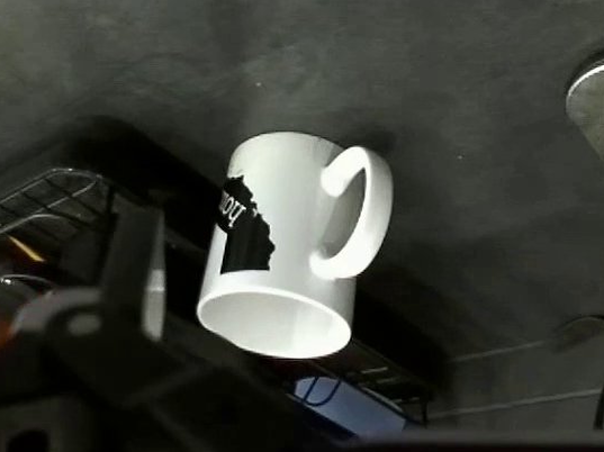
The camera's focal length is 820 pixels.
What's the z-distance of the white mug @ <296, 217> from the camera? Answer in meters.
It's 0.457 meters away.
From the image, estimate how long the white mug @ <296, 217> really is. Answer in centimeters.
13.3 centimeters, roughly.
